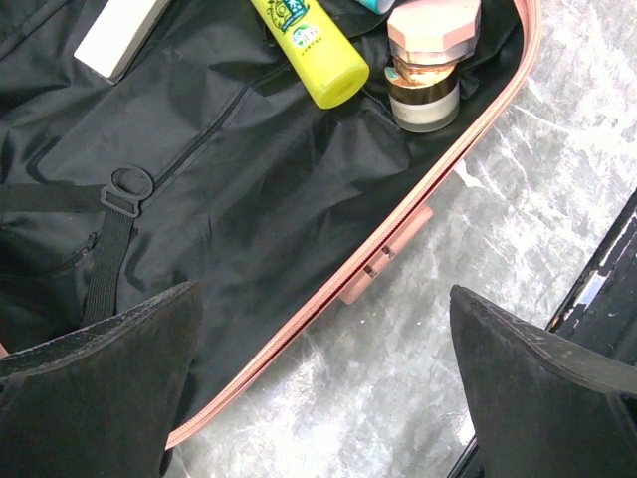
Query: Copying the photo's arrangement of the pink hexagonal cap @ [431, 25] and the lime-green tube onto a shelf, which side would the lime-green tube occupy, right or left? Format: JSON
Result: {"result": "left"}
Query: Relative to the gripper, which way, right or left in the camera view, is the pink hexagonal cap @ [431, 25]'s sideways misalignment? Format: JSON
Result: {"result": "right"}
